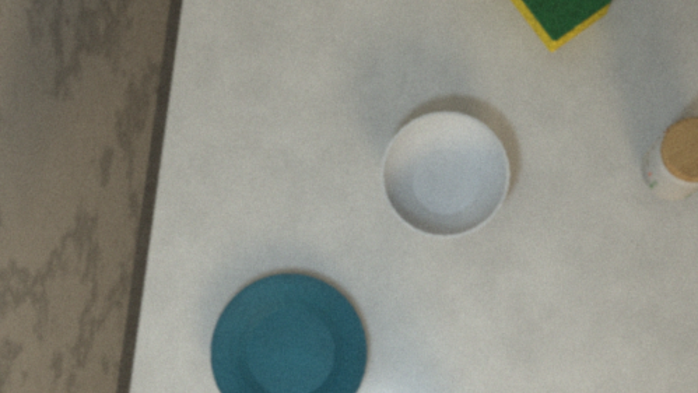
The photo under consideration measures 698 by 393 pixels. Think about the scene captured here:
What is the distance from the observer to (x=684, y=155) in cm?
84.2

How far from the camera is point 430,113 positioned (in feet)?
3.08

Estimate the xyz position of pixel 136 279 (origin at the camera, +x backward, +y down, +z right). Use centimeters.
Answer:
(-178.6, 15.0, -38.6)

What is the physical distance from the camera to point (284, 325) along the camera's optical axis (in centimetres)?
96.4

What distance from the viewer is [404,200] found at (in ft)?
3.14

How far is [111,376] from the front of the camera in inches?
67.99

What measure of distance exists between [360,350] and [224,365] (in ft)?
0.44

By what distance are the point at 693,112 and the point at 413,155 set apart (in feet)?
0.90

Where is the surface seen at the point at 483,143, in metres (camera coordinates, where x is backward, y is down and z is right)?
(-0.950, -0.051, 0.130)

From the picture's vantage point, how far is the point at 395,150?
95.0 cm

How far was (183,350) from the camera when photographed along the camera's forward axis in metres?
0.98

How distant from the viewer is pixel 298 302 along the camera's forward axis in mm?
963

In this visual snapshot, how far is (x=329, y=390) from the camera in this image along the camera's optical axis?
37.12 inches

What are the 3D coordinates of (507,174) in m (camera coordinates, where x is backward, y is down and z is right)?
(-0.922, -0.021, 0.149)
